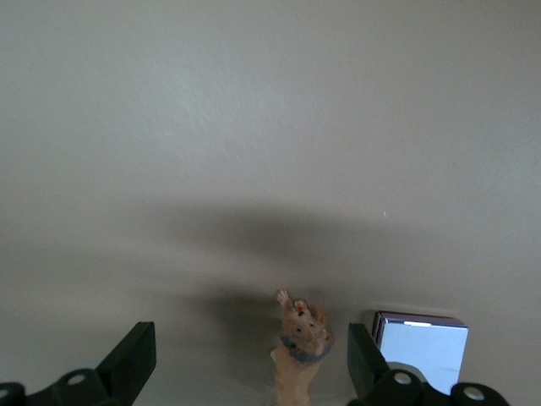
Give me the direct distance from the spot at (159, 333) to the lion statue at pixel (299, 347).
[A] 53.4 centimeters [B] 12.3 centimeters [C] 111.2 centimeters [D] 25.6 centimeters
B
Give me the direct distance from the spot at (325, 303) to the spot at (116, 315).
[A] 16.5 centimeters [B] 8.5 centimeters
A
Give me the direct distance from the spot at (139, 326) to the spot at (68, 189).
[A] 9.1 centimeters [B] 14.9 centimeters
B
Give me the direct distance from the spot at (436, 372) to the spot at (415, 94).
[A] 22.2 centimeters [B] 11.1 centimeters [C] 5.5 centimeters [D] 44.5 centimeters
A
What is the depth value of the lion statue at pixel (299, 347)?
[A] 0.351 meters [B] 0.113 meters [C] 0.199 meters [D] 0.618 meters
C
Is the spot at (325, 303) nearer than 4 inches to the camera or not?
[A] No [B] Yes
A
